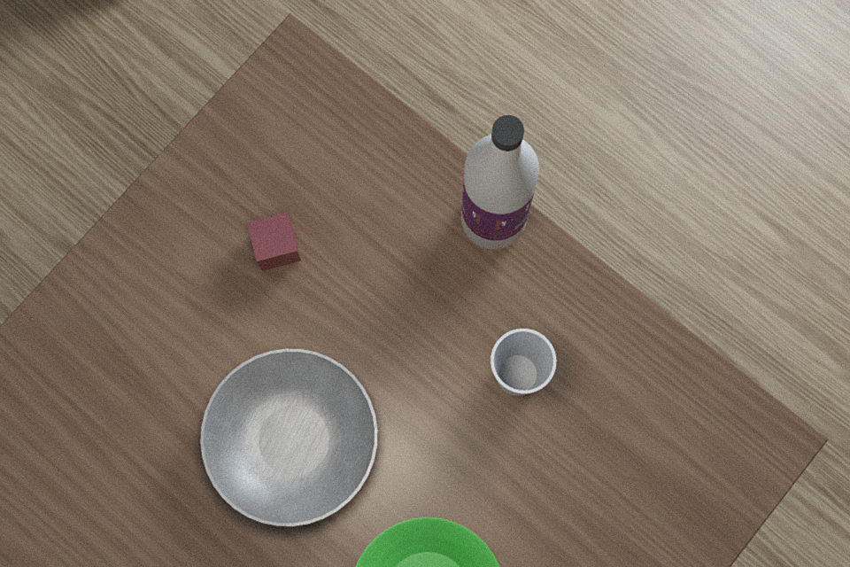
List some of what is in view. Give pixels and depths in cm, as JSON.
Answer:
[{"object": "block", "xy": [274, 241], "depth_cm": 140.5}, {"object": "bowl", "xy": [289, 437], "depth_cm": 139.9}]

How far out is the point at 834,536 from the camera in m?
2.075

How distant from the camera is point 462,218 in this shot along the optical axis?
142.8cm

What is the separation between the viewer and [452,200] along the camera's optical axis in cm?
146.2

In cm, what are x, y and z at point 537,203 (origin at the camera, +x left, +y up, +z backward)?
(-19.8, 14.1, -220.6)

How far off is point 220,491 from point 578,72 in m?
1.206

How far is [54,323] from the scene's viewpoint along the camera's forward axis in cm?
143.4

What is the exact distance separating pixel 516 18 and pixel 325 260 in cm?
99.4

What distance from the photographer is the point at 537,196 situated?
2.209 metres

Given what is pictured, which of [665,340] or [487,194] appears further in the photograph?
[665,340]

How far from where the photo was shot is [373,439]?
1.356 m

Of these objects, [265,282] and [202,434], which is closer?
[202,434]

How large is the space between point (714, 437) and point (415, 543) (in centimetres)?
35.4

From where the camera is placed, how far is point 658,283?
85.52 inches

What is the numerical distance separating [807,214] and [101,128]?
1262mm

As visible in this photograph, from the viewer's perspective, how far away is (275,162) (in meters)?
1.474

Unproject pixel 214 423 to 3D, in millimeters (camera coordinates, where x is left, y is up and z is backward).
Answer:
(231, -153, -1373)

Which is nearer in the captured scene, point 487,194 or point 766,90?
point 487,194
